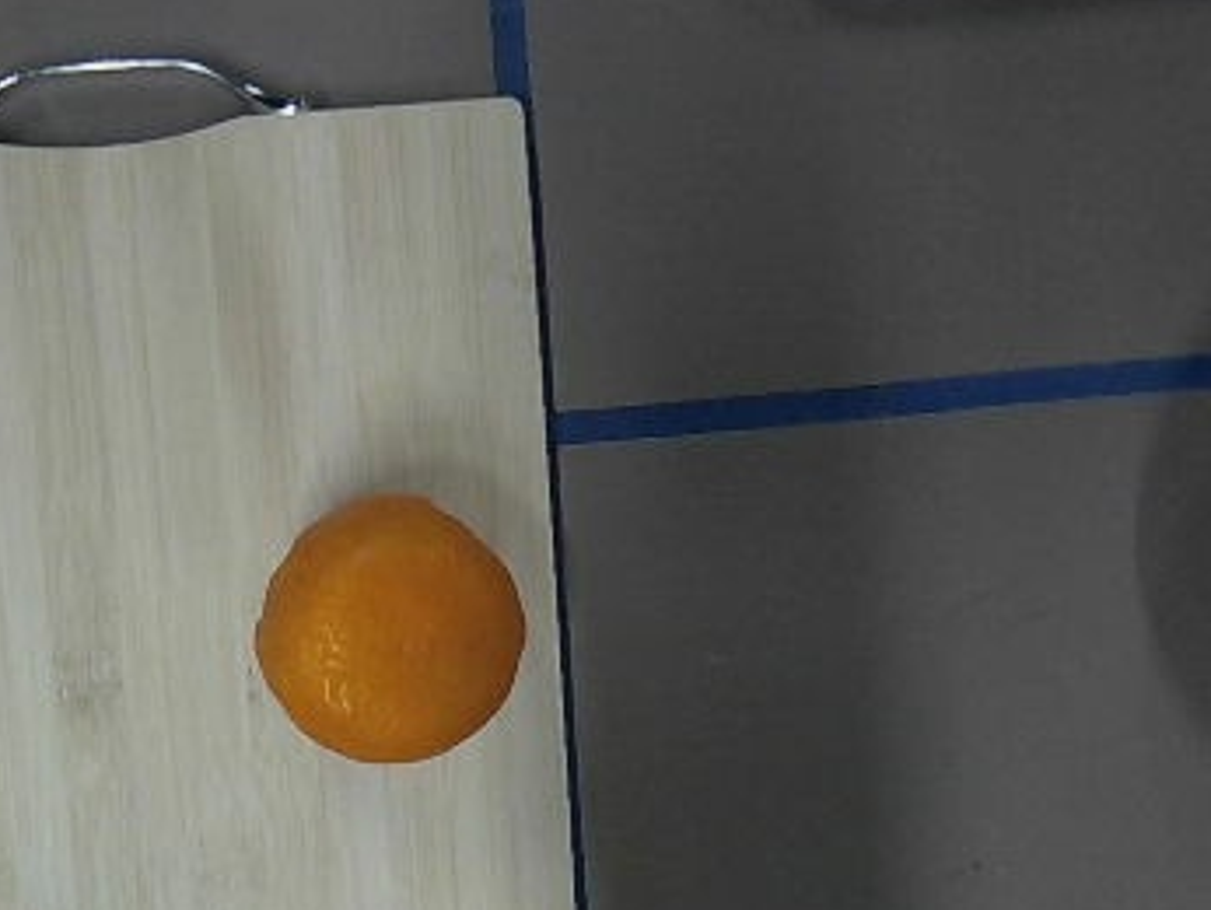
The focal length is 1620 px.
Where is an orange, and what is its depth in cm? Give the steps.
Pixel: (386, 642)
Edge pixels: (299, 542), (482, 725)
Size in the image = sqrt((482 - 299)^2 + (725 - 542)^2) = 259 px
Actual size: about 6.9 cm
Distance = focal length * actual size / size in the image = 1620 * 6.9 / 259 = 43.2 cm
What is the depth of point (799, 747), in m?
0.500
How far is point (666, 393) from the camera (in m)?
0.482
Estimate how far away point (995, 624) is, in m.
0.493
